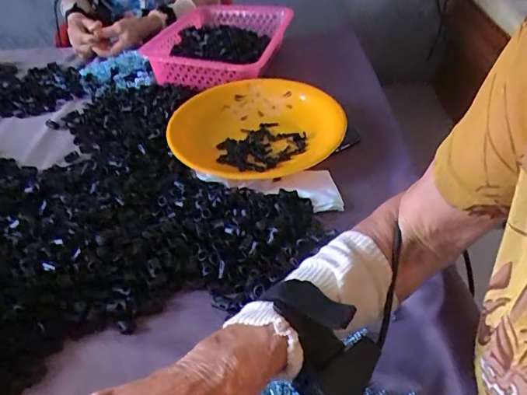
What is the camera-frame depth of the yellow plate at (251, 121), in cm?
66.7
